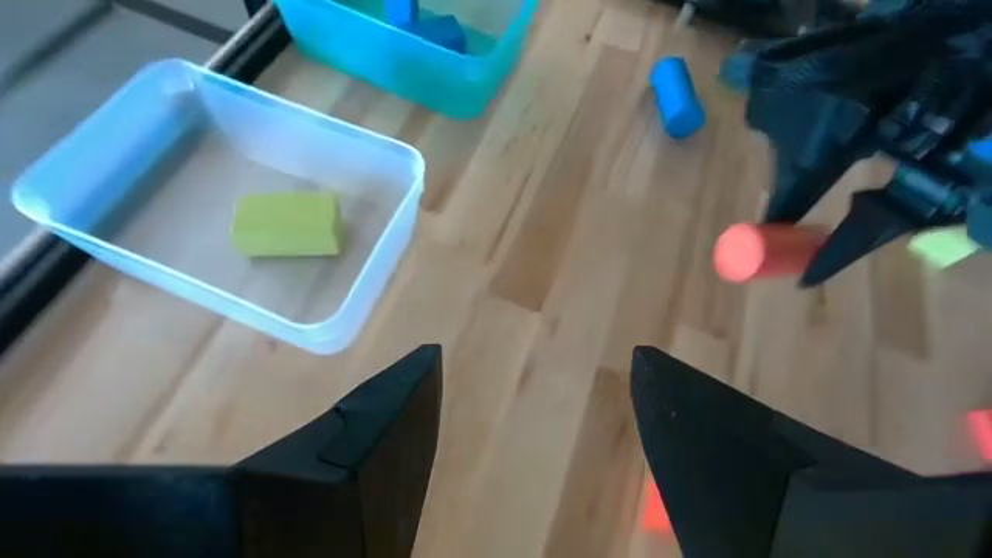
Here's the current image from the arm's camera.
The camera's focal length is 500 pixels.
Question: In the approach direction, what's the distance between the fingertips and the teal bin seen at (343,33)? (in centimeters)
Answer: 31.7 centimeters

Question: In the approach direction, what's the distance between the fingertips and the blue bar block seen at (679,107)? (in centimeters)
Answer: 33.2 centimeters

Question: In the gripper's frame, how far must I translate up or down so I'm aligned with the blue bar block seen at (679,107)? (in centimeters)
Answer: up: 5.1 centimeters

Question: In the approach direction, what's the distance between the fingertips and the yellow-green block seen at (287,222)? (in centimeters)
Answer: 20.7 centimeters

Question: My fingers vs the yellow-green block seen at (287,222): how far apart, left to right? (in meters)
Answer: left: 0.142 meters

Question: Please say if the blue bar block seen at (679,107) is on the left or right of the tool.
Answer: right

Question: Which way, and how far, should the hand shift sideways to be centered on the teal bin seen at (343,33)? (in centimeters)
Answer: left: 12.8 centimeters

